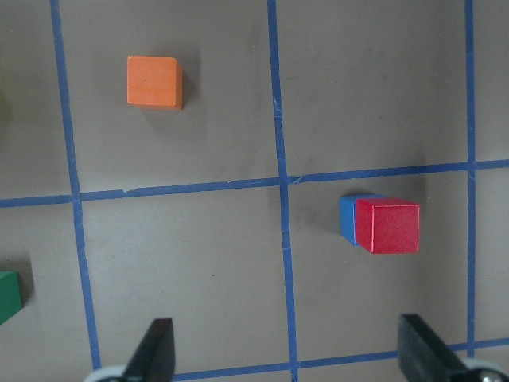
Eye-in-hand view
The left/right displacement of the green cube relative to the tool tip is 29.4 cm left.
Projected onto the approach axis, the distance from the fingertips to the green cube comes to 25.3 cm.
